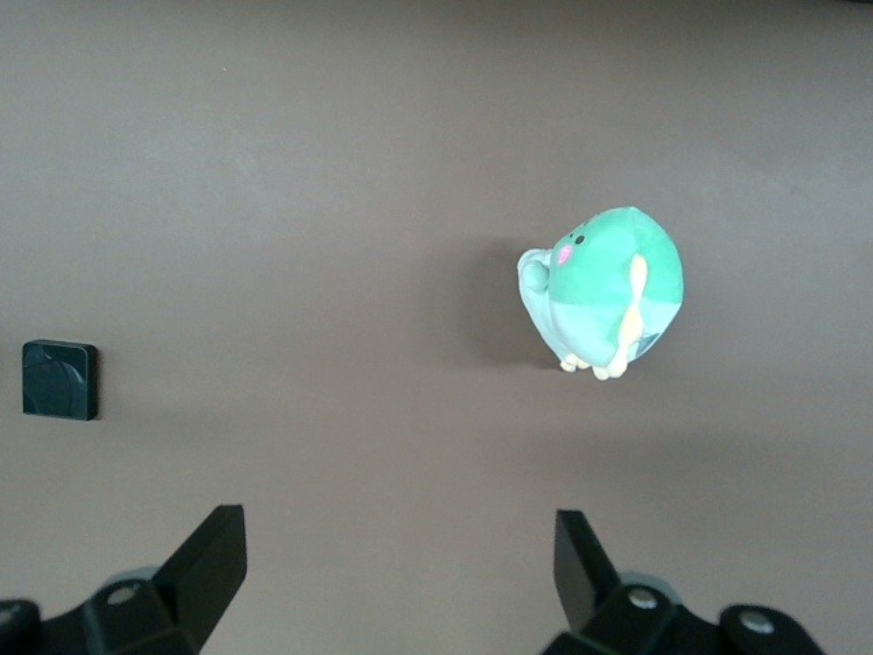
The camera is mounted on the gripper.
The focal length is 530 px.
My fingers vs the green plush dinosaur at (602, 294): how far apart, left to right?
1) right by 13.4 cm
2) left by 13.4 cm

1)

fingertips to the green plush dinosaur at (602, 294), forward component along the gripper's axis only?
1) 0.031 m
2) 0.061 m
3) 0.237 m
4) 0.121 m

3)

